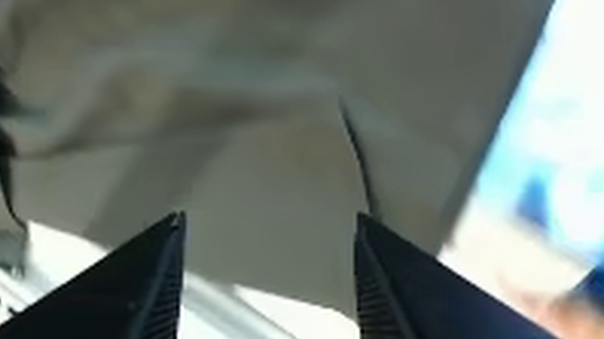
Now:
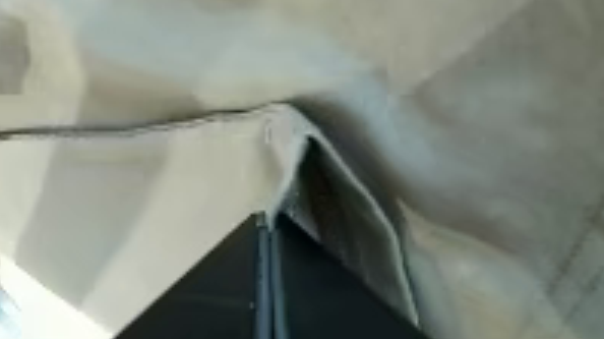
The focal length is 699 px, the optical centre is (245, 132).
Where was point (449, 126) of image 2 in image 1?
[387, 98]
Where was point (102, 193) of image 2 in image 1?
[166, 170]
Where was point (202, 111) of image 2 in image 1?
[251, 108]
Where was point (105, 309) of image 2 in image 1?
hidden
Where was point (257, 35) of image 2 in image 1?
[290, 64]
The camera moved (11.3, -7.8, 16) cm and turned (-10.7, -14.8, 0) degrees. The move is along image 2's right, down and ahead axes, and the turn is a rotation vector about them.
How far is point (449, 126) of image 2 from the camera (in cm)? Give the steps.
In image 1: (387, 98)
Lens distortion: small
Without the rotation = (387, 98) rotated by (10.7, 14.8, 0) degrees = (598, -46)
Shift in y = -46 - 126 = -172 px
Pixels from centre = -46 - 132 = -178 px
Depth = (focal length * move down - pixels from centre * move ahead) / shift = (699 * (-7.8) - (-178) * 16) / (-172) = (-5452.2 - (-2848)) / (-172) = -2604.2 / (-172) = 15.1 cm
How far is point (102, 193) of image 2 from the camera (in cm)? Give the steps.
In image 1: (166, 170)
Lens distortion: small
Without the rotation = (166, 170) rotated by (10.7, 14.8, 0) degrees = (348, 38)
Shift in x = 348 - 102 = 246 px
Pixels from centre = 348 - 245 = 103 px
Depth = (focal length * move right - pixels from centre * move ahead) / shift = (699 * 11.3 - 103 * 16) / 246 = (7898.7 - 1648) / 246 = 6250.7 / 246 = 25.4 cm
